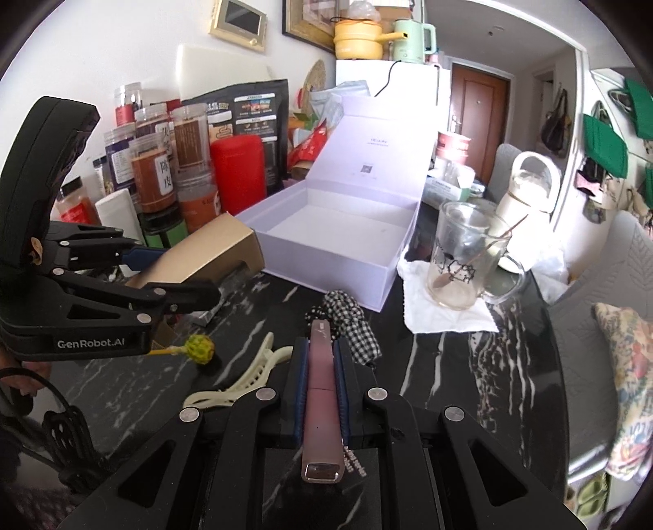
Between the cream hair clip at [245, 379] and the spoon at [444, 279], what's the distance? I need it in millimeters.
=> About 222 mm, straight-line.
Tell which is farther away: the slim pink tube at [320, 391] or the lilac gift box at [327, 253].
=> That would be the lilac gift box.
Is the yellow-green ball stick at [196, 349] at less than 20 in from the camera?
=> Yes
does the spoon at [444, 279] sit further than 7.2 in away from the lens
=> Yes
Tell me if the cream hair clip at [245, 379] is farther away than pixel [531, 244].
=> No
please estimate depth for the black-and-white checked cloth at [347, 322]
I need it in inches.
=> Depth: 8.9 in.
